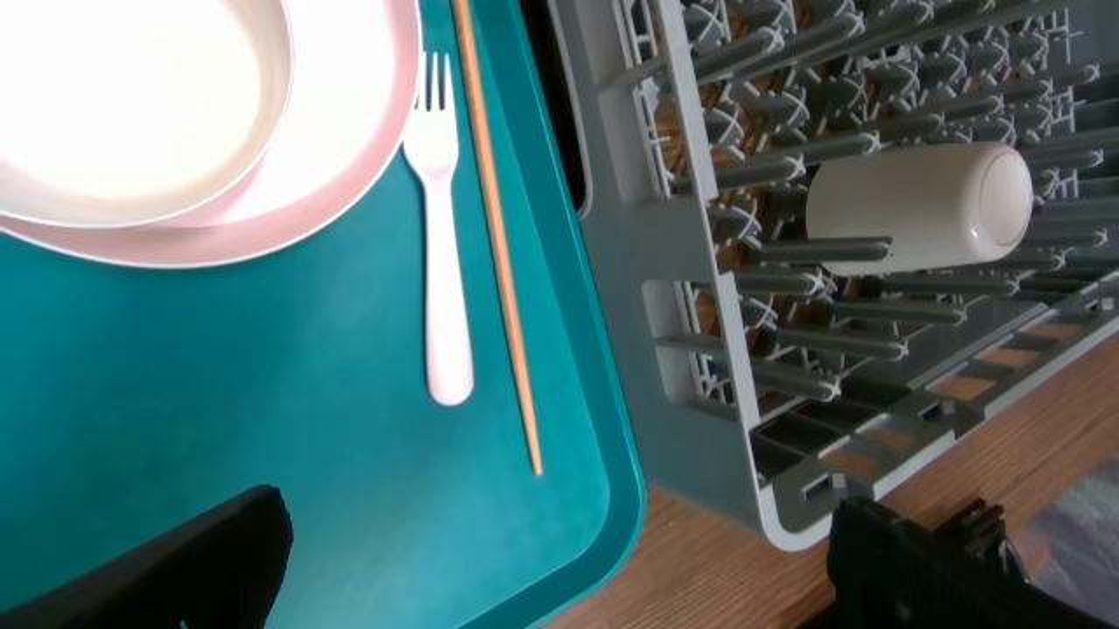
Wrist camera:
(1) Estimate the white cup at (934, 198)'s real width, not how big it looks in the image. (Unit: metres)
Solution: 0.062
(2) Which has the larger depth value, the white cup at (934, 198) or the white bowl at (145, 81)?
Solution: white cup
